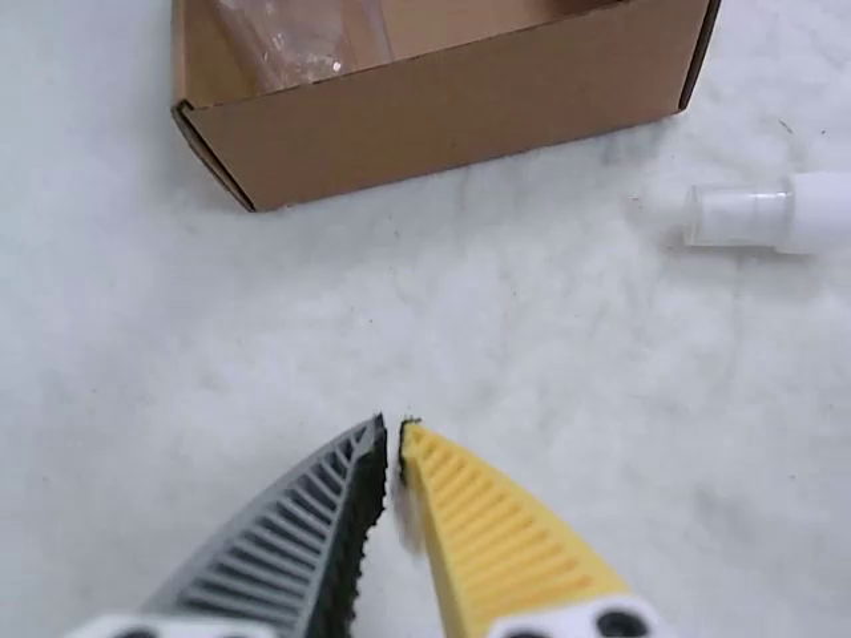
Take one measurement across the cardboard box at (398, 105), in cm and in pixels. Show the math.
Real size ≈ 16.3 cm
Opposite edges: (173, 105), (686, 105)
Size in the image = 686 - 173 = 513 px
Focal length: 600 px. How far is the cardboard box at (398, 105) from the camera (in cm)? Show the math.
Depth = focal length × real size / size in the image = 600 × 16.3 / 513 = 19.1 cm
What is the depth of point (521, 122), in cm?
19.7
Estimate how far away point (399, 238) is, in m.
0.21
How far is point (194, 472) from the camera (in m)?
0.18
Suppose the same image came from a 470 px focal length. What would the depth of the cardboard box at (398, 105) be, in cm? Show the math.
Depth = focal length × real size / size in the image = 470 × 16.3 / 513 = 14.9 cm
